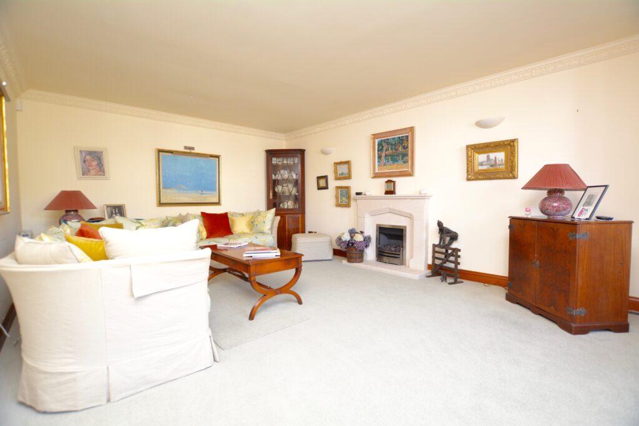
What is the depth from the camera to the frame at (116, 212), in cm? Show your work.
Opposite edges: (103, 211), (126, 211)
Actual span parallel to the image plane ≈ 30.7 cm
Apparent span = 126 − 103 = 23 px
Focal length ≈ 270 px
Depth = focal length × actual span ÷ apparent span = 270 × 30.7 ÷ 23 = 360.4 cm
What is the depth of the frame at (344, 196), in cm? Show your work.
Opposite edges: (343, 185), (343, 207)
Actual span parallel to the image plane ≈ 39.1 cm
Apparent span = 207 − 185 = 22 px
Depth = focal length × actual span ÷ apparent span = 270 × 39.1 ÷ 22 = 479.9 cm
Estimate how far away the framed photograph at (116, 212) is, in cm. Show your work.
Opposite edges: (103, 212), (126, 210)
Actual span parallel to the image plane ≈ 30.6 cm
Apparent span = √((126 − 103)² + (212 − 210)²) = 23 px
Depth = focal length × actual span ÷ apparent span = 270 × 30.6 ÷ 23 = 359.2 cm
